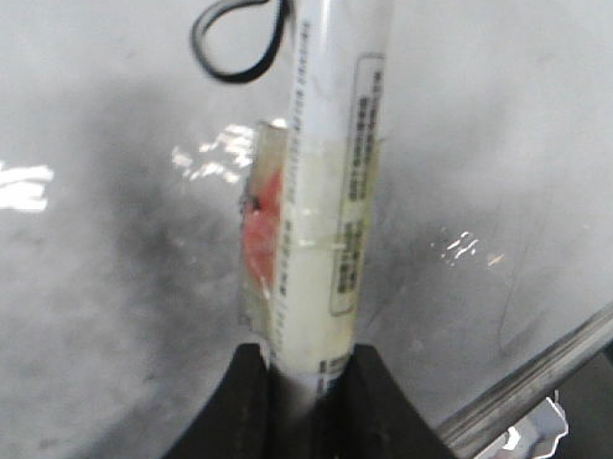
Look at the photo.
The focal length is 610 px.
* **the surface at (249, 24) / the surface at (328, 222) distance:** 0.08 m.
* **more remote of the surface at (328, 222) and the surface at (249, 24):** The surface at (249, 24).
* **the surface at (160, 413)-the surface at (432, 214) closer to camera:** The surface at (160, 413).
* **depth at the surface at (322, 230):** 0.10 m.
